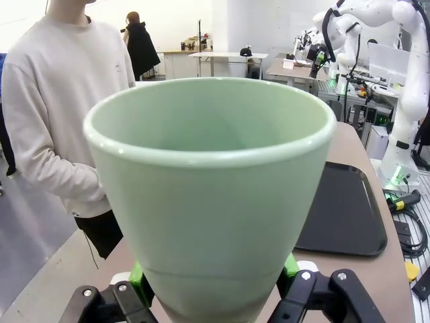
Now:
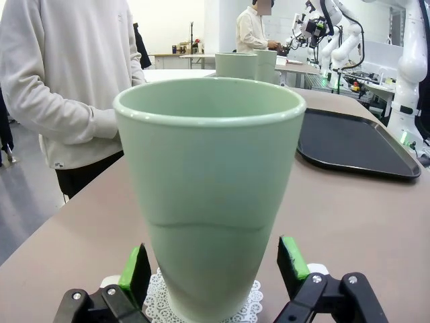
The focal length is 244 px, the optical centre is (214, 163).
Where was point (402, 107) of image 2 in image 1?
[398, 142]
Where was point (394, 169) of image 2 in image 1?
[361, 241]
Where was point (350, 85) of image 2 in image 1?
[357, 90]
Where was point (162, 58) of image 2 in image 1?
[171, 55]
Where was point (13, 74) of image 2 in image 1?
[26, 152]
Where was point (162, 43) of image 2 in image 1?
[171, 38]
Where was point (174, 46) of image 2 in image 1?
[183, 43]
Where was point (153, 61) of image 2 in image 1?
[162, 58]
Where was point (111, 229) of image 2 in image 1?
hidden
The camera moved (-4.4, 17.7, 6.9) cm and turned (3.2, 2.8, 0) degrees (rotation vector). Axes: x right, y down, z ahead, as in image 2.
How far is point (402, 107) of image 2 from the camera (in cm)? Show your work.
In image 1: (398, 142)
Lens distortion: too large to triangulate
Estimated depth ≈ 72.1 cm
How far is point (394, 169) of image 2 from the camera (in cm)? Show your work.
In image 1: (361, 241)
Lens distortion: too large to triangulate
Estimated depth ≈ 36.5 cm
